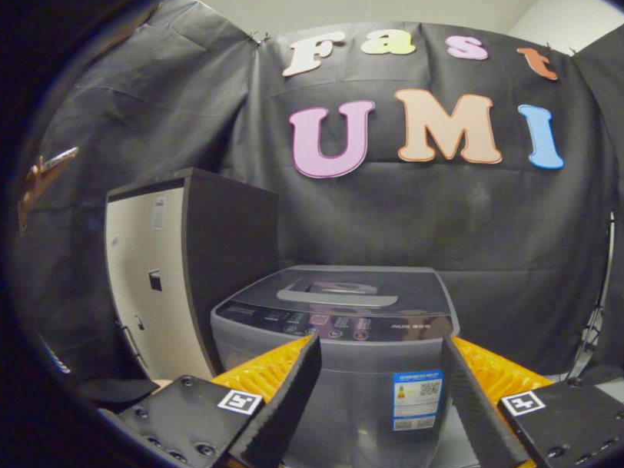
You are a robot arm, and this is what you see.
1. nearer the camera? the grey top-loading washing machine at (368, 384) or point (308, 160)
The grey top-loading washing machine at (368, 384).
2. What's the distance to the blue sticker at (416, 399) from the camera position (m)?
0.265 metres.
